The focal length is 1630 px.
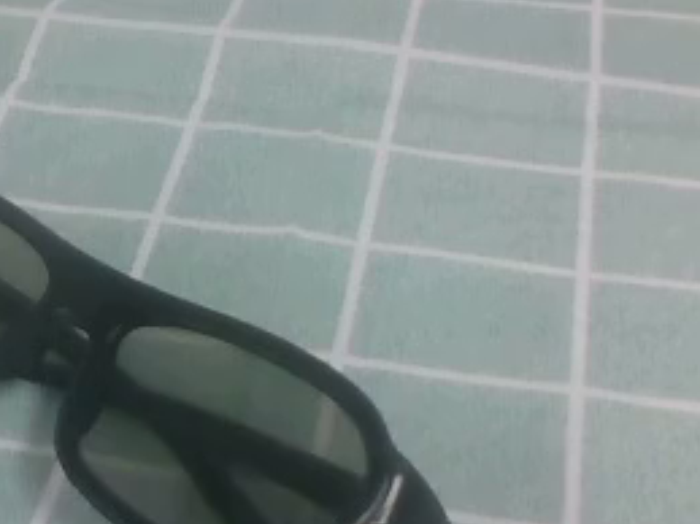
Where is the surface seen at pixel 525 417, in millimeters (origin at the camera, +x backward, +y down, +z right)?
(-332, 31, 35)

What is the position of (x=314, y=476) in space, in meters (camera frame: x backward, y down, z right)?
(-0.309, 0.041, -0.006)

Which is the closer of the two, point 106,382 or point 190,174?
point 106,382

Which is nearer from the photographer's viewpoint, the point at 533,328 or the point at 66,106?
the point at 533,328

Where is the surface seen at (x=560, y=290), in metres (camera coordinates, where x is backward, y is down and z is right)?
(-0.366, 0.006, 0.045)

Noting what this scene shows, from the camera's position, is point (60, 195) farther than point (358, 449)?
Yes

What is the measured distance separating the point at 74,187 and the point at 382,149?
7.6 centimetres

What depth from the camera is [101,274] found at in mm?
352

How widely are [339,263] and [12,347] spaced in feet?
0.253

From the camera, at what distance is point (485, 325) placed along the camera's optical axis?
35.5 cm

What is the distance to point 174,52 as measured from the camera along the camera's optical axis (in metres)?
0.441

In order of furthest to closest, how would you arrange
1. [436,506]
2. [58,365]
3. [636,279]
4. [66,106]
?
1. [66,106]
2. [636,279]
3. [58,365]
4. [436,506]

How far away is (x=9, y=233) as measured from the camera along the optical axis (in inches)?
14.61

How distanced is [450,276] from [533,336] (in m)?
0.026

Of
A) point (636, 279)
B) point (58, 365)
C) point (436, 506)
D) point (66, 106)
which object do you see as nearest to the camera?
point (436, 506)

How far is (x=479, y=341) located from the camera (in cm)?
35.0

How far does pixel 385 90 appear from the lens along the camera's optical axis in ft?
1.409

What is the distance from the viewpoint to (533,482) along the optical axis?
31.7cm

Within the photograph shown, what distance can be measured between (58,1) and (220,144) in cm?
8.5

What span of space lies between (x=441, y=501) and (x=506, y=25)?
0.611 ft

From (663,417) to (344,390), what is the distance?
6.3 cm

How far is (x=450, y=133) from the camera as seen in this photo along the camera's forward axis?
415 mm

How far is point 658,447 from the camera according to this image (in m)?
0.327
